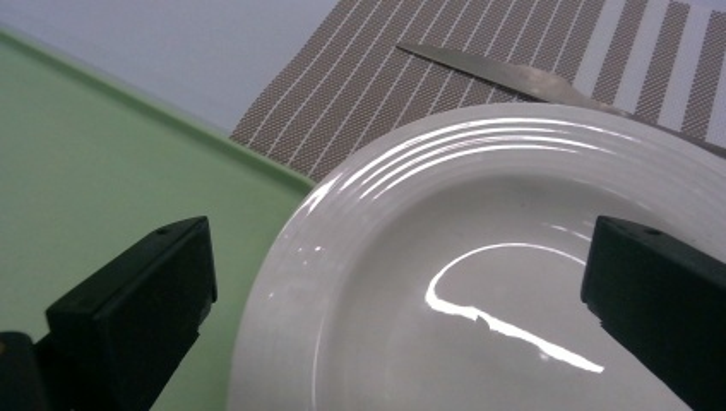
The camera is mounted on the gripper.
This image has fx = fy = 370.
quick check: the plate at pixel (x=478, y=283) or the knife at pixel (x=504, y=72) closer to cam? Reply in plain English.
=> It looks like the plate is nearer.
From where this photo was taken, how far away is the placemat at pixel (x=386, y=95) in millimeters? Roughly is fine. Reply in plain English.
=> Looks like 207 mm.
Of the tray at pixel (x=103, y=172) and the spot at pixel (x=488, y=194), which has the smaller depth? Reply in plain English.
=> the spot at pixel (x=488, y=194)
If I'm looking through this camera, how far away is the spot at pixel (x=615, y=52) in millimeters? Roughly is fine. Reply in plain English.
=> Depth: 211 mm.
camera to the spot at pixel (x=168, y=208) longer than camera to the spot at pixel (x=303, y=43)?
=> No
Which sits closer to the camera, the spot at pixel (x=297, y=26) or the spot at pixel (x=209, y=331), in this frame? Reply in plain English.
=> The spot at pixel (x=209, y=331) sits closer.
